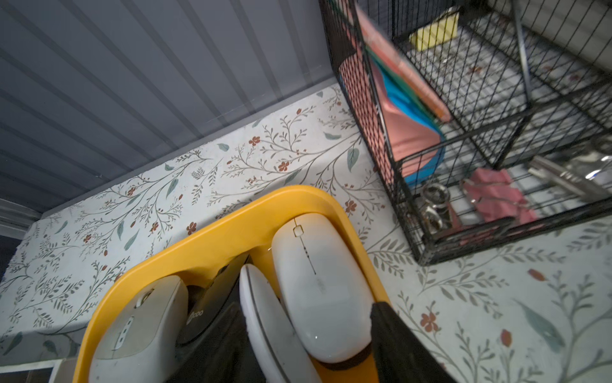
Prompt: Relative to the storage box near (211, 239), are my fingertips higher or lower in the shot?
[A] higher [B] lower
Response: [B] lower

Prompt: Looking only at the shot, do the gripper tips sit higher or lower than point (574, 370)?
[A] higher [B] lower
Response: [A] higher

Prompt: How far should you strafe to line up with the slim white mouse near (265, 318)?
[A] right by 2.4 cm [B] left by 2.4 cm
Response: [B] left by 2.4 cm

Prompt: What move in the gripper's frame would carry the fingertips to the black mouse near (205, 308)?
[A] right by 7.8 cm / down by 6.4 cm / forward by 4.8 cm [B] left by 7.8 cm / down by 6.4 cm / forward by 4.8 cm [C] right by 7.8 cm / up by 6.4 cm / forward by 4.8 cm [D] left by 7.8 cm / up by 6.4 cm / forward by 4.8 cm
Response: [B] left by 7.8 cm / down by 6.4 cm / forward by 4.8 cm

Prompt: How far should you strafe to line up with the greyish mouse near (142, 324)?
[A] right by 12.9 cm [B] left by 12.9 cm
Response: [B] left by 12.9 cm

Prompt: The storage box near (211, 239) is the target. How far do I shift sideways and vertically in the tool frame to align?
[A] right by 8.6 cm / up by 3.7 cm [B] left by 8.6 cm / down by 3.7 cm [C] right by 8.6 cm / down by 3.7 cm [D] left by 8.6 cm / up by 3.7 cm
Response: [B] left by 8.6 cm / down by 3.7 cm

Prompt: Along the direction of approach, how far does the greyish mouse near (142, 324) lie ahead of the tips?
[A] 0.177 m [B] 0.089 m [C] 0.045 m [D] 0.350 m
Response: [C] 0.045 m

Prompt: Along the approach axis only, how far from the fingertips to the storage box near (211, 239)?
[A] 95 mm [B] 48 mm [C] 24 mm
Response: [A] 95 mm

